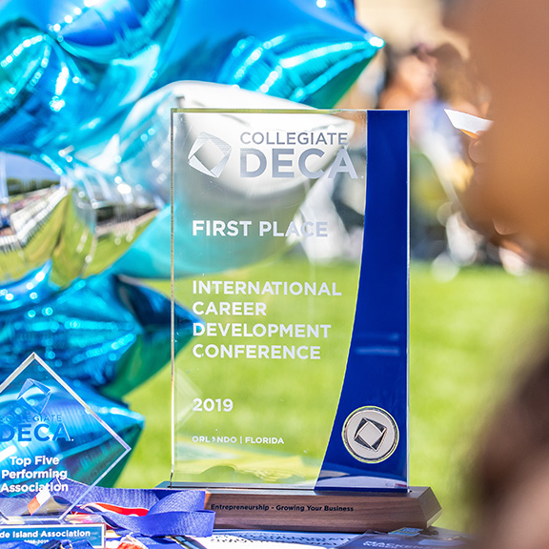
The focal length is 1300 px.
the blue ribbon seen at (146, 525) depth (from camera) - 85.9 cm.
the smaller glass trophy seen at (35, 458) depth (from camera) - 87.8 cm.
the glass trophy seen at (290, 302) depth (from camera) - 87.2 cm.
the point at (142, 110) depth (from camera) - 92.7 cm.
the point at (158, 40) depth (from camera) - 92.3 cm.
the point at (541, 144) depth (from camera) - 52.6 cm.
